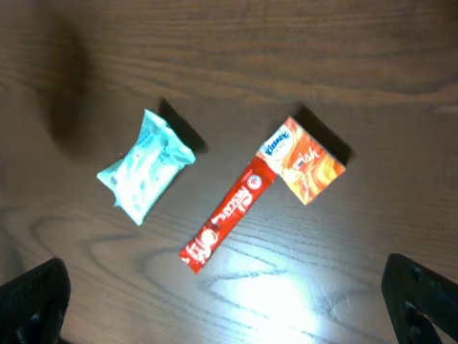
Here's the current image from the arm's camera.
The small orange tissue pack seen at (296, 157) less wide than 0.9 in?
no
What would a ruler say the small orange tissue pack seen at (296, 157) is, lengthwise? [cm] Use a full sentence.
The maximum extent of the small orange tissue pack seen at (296, 157) is roughly 6.9 cm.
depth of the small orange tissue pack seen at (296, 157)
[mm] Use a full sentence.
Along the camera's viewing axis, the small orange tissue pack seen at (296, 157) is 294 mm out.
